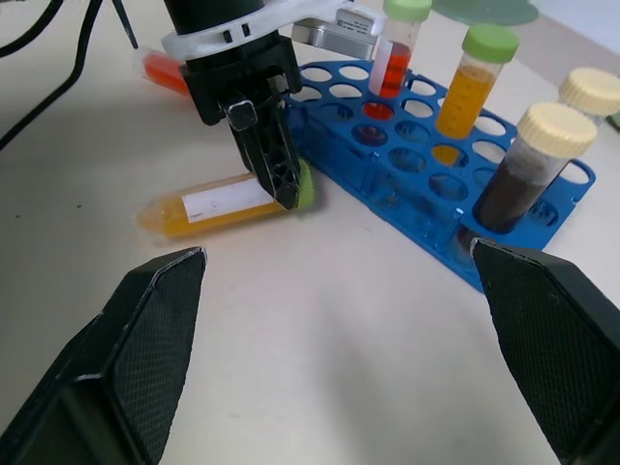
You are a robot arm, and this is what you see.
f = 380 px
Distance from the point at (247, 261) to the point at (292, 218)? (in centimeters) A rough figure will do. Somewhere around 5 centimeters.
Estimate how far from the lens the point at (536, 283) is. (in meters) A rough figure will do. It's roughly 0.07 meters from the lens.
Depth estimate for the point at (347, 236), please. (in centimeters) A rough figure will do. The camera is 28 centimeters from the point at (347, 236).
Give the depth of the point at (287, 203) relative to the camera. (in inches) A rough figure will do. Looks like 10 inches.
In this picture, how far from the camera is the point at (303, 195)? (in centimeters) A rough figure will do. It's roughly 27 centimeters from the lens.
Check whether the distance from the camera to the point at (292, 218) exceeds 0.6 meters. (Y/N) N
